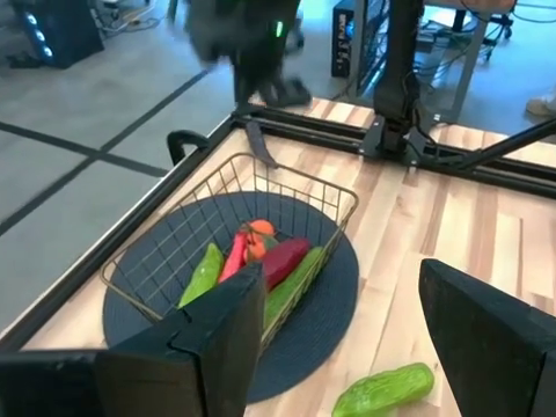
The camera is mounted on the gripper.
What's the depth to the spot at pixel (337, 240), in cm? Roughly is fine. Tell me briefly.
Along the camera's viewing axis, the spot at pixel (337, 240) is 62 cm out.
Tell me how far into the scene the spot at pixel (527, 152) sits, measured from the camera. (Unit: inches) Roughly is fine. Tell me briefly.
The z-distance from the camera to the spot at pixel (527, 152) is 30 in.
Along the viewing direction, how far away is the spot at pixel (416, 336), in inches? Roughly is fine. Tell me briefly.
Relative to the camera, the spot at pixel (416, 336) sits at a depth of 20 in.
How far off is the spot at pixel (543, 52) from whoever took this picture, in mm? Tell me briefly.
Along the camera's viewing axis, the spot at pixel (543, 52) is 3008 mm out.
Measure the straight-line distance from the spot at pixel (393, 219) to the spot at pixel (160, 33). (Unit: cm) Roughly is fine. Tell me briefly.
The distance from the spot at pixel (393, 219) to the spot at pixel (160, 33) is 375 cm.
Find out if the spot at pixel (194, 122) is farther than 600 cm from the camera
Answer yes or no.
no
